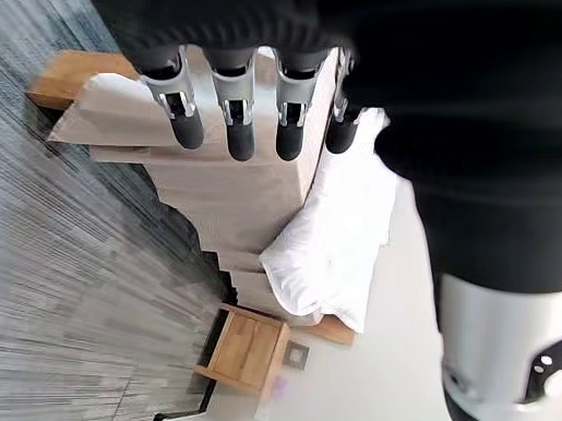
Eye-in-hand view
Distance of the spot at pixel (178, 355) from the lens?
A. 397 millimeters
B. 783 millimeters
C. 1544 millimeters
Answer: C. 1544 millimeters
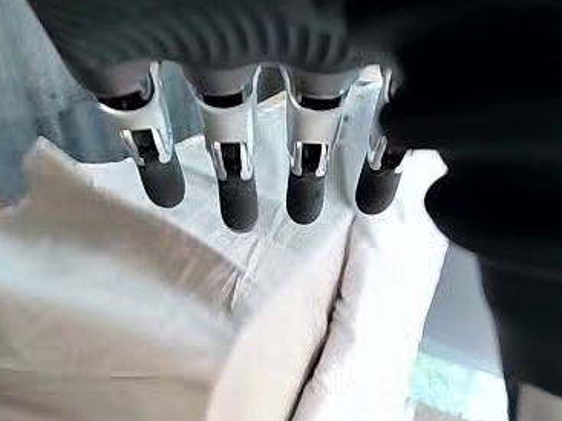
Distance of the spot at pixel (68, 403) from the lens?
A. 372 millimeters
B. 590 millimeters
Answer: A. 372 millimeters
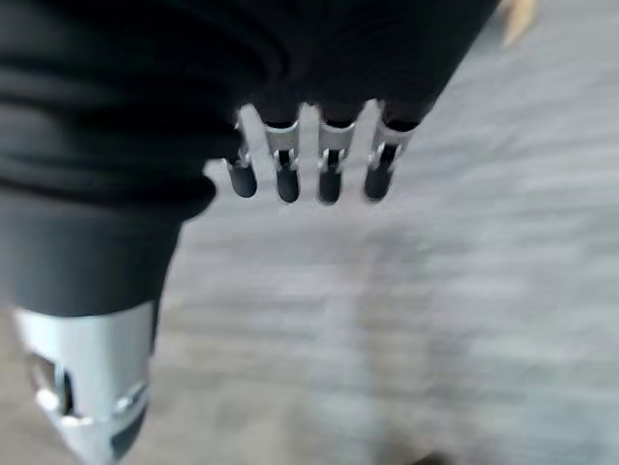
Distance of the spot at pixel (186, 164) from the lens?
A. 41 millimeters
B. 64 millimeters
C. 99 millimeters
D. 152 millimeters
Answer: B. 64 millimeters
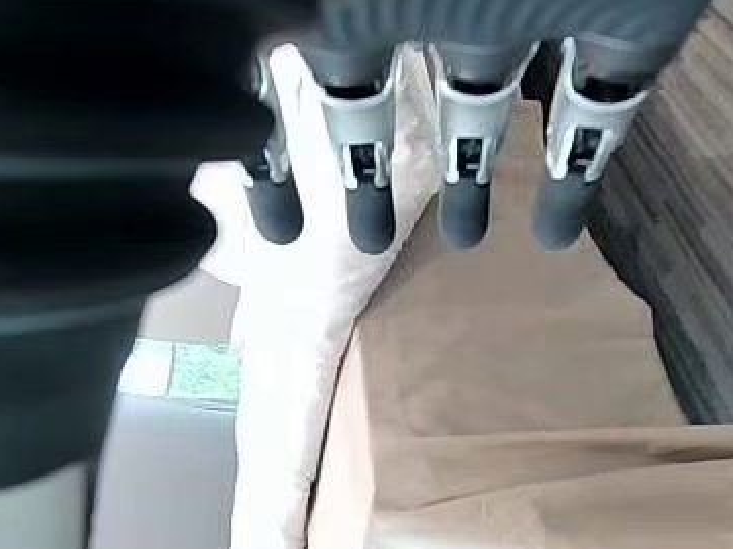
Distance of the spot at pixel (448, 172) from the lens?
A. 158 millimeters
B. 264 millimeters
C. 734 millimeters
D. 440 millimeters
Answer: A. 158 millimeters
